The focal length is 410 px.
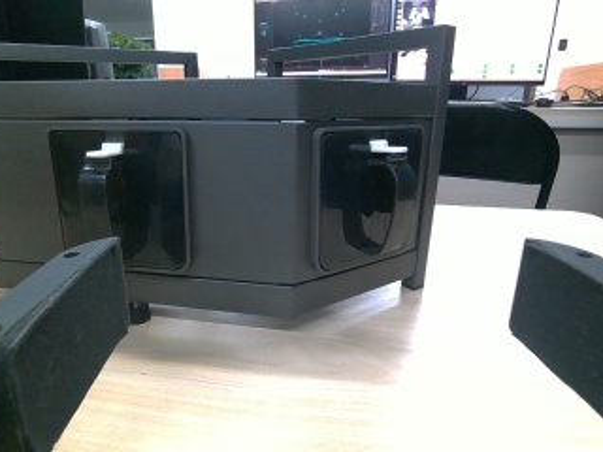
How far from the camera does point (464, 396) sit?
189mm

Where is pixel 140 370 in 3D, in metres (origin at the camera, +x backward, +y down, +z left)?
(-0.197, 0.071, 0.079)

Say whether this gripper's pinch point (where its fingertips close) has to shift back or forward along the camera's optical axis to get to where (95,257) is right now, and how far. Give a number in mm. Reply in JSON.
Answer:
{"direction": "back", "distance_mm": 31}

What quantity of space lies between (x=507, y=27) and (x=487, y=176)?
103.6 centimetres

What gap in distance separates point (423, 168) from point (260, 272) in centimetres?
11.9

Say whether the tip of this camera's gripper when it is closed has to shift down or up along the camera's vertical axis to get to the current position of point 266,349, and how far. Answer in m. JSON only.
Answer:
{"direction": "down", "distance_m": 0.059}

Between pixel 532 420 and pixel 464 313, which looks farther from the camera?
pixel 464 313

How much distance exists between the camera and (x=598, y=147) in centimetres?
150.4

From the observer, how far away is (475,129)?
936 mm

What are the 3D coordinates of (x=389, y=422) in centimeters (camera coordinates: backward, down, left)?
(-17.2, 8.2, -3.6)

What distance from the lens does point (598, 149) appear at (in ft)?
4.939

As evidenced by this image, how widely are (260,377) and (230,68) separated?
141.68 inches

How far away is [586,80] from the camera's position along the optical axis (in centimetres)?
319.1

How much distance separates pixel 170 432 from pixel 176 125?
0.141m

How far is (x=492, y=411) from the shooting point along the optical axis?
181mm

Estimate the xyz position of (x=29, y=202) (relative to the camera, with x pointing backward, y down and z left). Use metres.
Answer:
(-0.237, -0.014, 0.164)

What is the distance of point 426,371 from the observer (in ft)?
0.674

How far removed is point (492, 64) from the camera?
67.69 inches

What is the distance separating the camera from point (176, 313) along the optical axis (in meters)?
0.253

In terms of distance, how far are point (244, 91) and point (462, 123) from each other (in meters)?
0.859

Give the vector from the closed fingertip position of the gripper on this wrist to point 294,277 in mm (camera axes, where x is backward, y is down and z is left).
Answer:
(-103, 21, 7)

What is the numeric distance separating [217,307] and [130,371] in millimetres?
55

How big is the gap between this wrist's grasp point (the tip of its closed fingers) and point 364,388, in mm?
108
